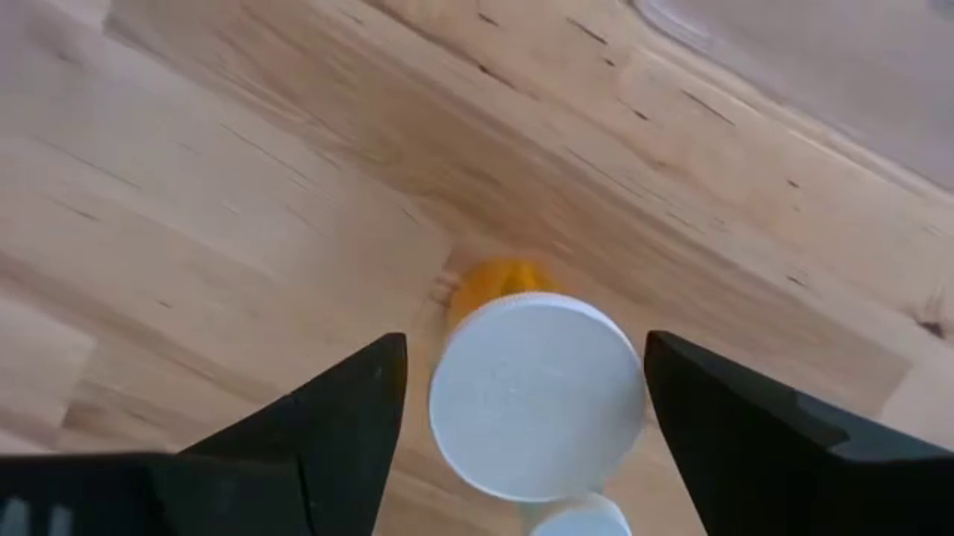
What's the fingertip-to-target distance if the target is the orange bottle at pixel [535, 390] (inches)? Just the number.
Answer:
0.6
